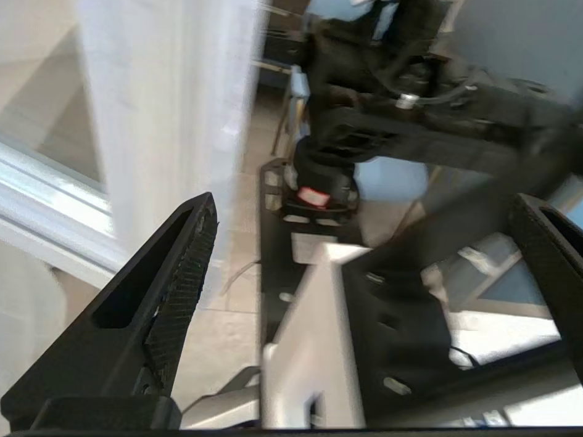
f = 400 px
[request] How far does point (440, 127) lie from the point of view of this shot? Round it. Spell it out.
[reply] twenty inches
[request] Point (288, 297) is how far from point (32, 399)? Round it. Spell it out.
[reply] eighteen inches
[request] Could you figure out which of point (288, 297) and point (34, 328) is farther away?
[reply] point (34, 328)
[request] Which one's further back, point (484, 95) or point (9, 361)?
[reply] point (9, 361)
[request] Find out if point (32, 399) is farther than 1 inch from the camera
(Y/N)
[reply] Y
[request] Find the depth of point (12, 269). Round it. Spell it out.
[reply] twenty-seven inches
[request] What distance separates point (34, 328) from point (440, 127)? Round it. Spell it out.
[reply] twenty-nine inches
